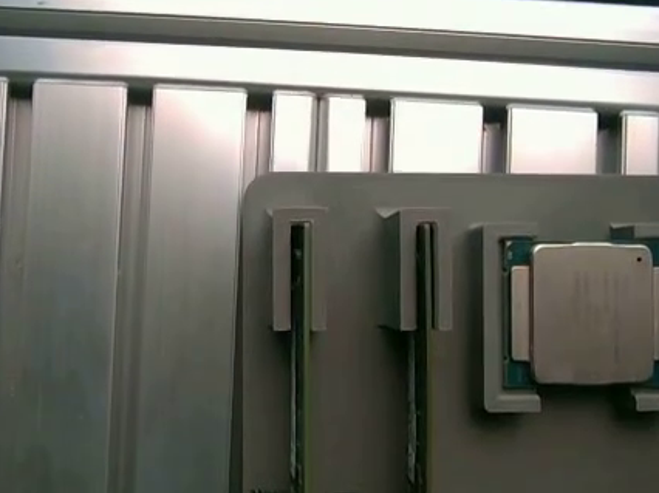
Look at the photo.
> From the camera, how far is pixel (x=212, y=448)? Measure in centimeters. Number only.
19.5
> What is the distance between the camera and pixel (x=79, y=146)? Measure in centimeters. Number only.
19.9
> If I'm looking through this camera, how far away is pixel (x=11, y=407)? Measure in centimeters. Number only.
19.0
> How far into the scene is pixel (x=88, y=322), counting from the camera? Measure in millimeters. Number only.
195
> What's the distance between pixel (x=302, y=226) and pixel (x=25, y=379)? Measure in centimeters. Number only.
10.7
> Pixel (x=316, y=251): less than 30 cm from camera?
yes
